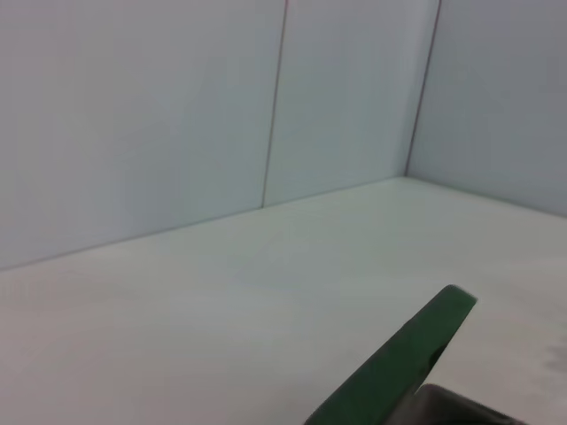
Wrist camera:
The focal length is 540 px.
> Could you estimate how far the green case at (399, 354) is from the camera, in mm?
Maybe 217 millimeters.
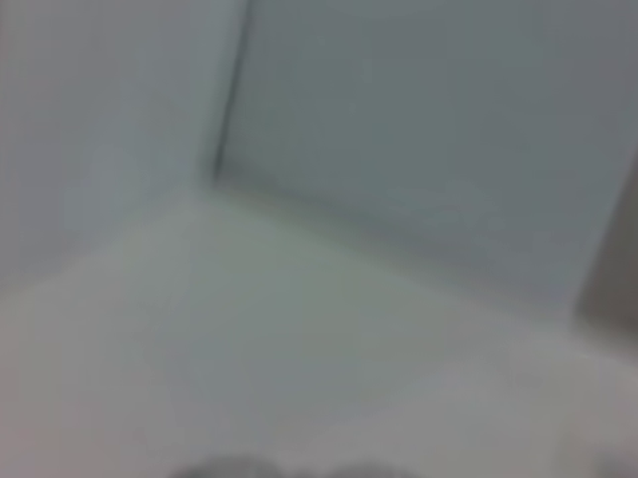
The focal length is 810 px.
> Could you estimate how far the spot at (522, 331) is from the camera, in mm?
Maybe 693 millimeters.
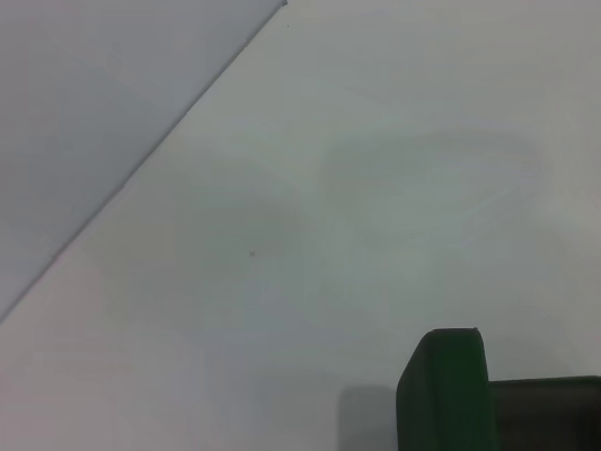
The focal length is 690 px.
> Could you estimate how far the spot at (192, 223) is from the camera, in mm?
Maybe 327 millimeters.
